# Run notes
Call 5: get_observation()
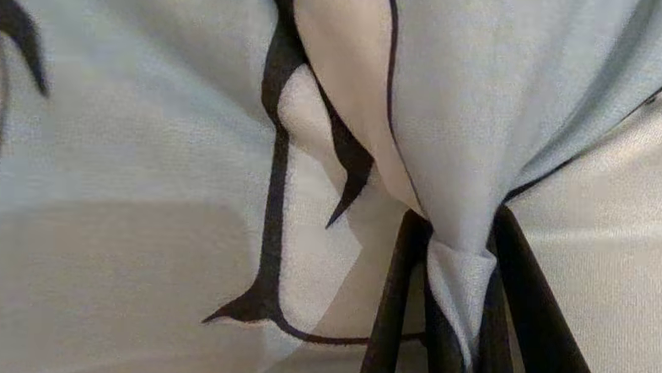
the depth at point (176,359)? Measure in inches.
5.5
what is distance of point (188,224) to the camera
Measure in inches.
5.6
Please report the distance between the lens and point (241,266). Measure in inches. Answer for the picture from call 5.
5.4
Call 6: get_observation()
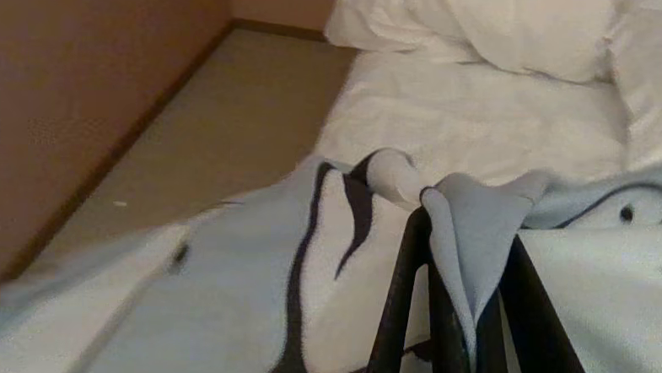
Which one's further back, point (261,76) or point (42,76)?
point (261,76)
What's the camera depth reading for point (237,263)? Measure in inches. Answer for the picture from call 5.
5.4
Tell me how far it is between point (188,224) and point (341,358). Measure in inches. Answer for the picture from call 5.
2.0
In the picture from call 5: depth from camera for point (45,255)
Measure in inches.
5.7
